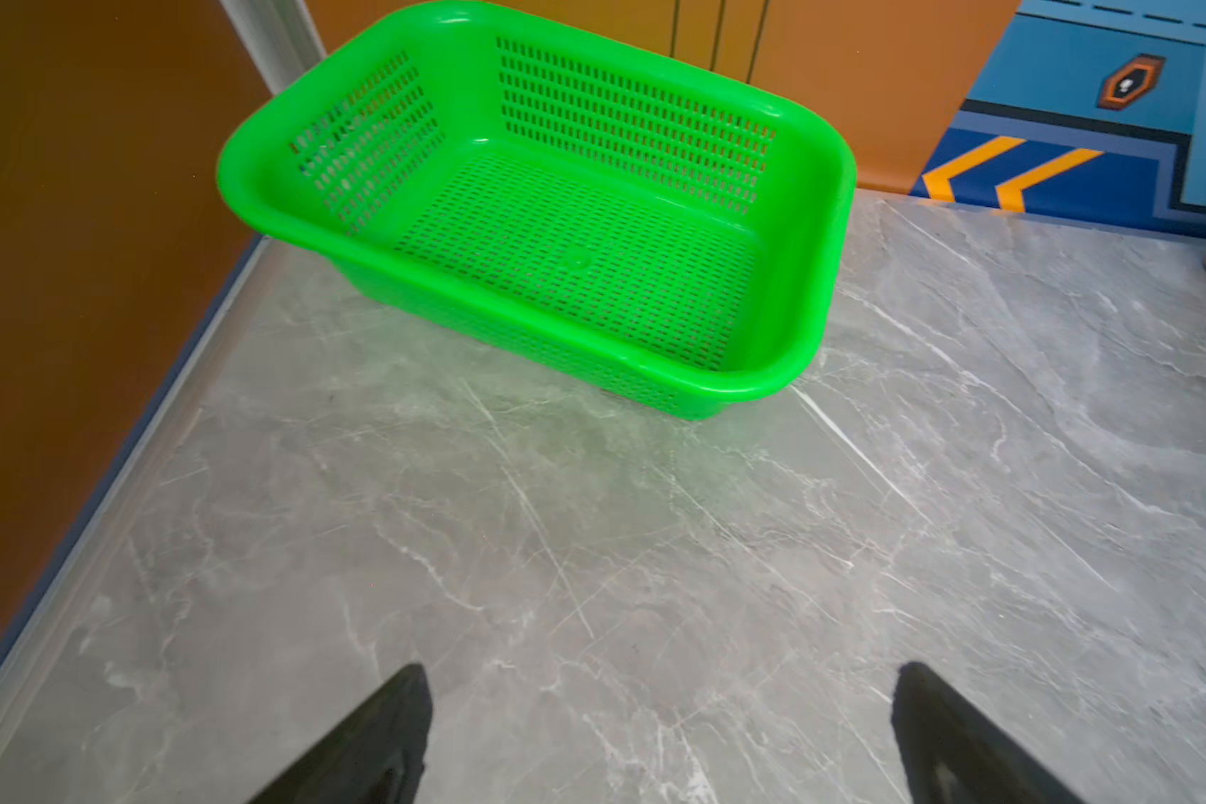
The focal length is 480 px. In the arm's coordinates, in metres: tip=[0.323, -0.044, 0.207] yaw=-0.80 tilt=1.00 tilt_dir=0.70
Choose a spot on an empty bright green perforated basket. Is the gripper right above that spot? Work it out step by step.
Empty bright green perforated basket: pixel (831, 243)
Going straight down, the gripper lands at: (620, 710)
Error right in the picture: about 0.120 m
Error up in the picture: about 0.239 m
Picture right, in the arm's axes = (cos(yaw), sin(yaw)) = (cos(-0.80), sin(-0.80)) = (0.697, -0.717)
Picture up, in the arm's axes = (-sin(yaw), cos(yaw)) = (0.717, 0.697)
Move = error right * picture right + error up * picture up = 0.120 * (0.697, -0.717) + 0.239 * (0.717, 0.697) = (0.255, 0.081) m
New position = tip + move = (0.323, -0.044) + (0.255, 0.081) = (0.578, 0.037) m
Length of the move = sqrt(0.255^2 + 0.081^2) = 0.268 m
Lined up (within 0.02 m)? 0.268 >= 0.02, so no
